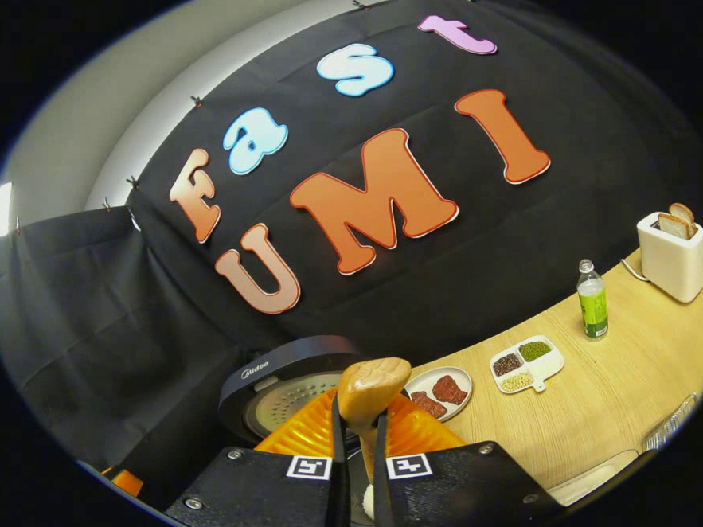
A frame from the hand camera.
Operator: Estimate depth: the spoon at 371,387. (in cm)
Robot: 9.5 cm
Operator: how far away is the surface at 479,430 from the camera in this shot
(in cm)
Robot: 35.1 cm
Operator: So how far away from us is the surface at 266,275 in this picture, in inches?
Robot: 32.0 in
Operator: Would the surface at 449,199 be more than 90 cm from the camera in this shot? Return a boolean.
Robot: False
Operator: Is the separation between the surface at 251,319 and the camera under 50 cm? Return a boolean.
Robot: False
